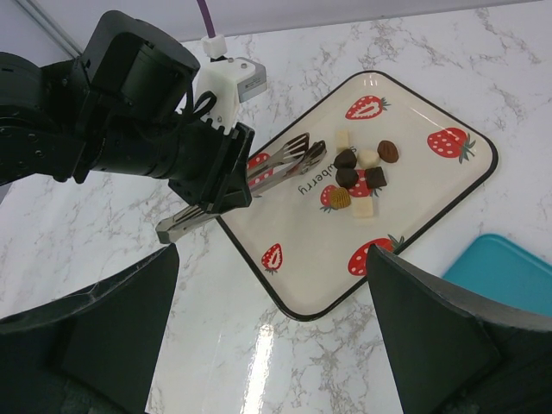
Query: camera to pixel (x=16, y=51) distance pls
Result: 0.780 m
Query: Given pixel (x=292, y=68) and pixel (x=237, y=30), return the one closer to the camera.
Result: pixel (x=292, y=68)
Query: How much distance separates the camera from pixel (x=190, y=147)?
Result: 0.317 m
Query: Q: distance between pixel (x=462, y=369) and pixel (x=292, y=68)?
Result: 0.628 m
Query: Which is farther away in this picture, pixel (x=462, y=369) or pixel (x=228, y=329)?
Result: pixel (x=228, y=329)
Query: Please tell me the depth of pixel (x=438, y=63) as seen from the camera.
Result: 0.536 m
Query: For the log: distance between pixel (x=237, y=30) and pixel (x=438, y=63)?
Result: 0.420 m
